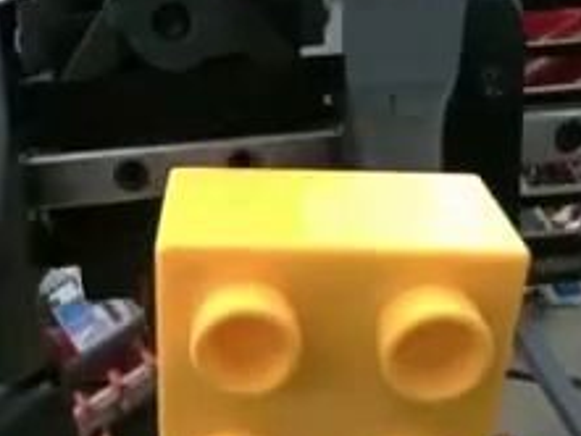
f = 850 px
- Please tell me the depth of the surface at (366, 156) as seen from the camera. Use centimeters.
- 15.1 cm
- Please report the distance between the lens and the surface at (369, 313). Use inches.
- 3.0 in
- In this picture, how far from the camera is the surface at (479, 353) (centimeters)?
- 7.6 cm
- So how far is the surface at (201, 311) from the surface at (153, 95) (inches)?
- 3.7 in
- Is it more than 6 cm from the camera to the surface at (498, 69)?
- Yes
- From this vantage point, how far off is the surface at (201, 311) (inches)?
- 2.9 in
